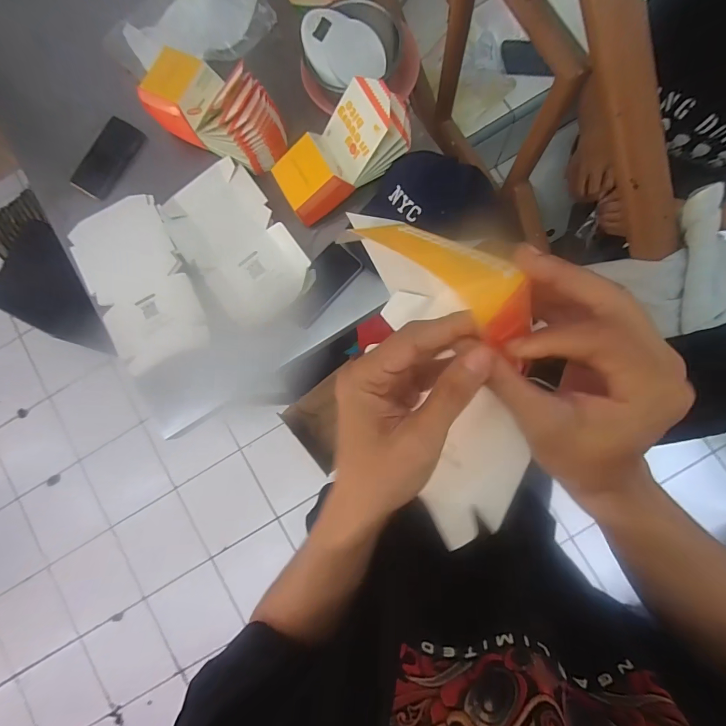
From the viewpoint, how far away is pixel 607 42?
0.354 meters

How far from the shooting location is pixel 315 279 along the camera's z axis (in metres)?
0.647

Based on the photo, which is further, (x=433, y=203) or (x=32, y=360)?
(x=32, y=360)

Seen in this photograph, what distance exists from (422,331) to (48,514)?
183.7cm

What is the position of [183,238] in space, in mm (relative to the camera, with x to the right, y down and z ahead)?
(-329, -229, 692)

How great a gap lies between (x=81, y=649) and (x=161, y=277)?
5.076 feet

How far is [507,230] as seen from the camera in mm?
667

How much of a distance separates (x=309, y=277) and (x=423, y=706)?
56.1 centimetres

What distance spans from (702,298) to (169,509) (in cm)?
170.4

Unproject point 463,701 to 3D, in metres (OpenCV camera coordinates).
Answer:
(0.057, 0.193, 0.215)

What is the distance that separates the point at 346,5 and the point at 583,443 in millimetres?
806

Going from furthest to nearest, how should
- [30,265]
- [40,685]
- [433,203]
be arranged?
[40,685], [30,265], [433,203]

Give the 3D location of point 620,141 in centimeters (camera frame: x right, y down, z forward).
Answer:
(26.7, -23.0, 39.2)

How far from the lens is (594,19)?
34.8 centimetres

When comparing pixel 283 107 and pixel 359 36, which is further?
pixel 283 107

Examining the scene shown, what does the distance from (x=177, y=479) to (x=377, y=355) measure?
1.489m

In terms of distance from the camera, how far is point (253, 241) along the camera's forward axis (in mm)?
663

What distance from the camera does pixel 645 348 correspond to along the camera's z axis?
183mm

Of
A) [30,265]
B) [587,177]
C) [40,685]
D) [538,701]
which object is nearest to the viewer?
[538,701]

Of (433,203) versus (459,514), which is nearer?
(459,514)

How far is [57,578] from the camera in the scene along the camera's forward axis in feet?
4.609

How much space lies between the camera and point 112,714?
1415mm

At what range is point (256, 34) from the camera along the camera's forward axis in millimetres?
717
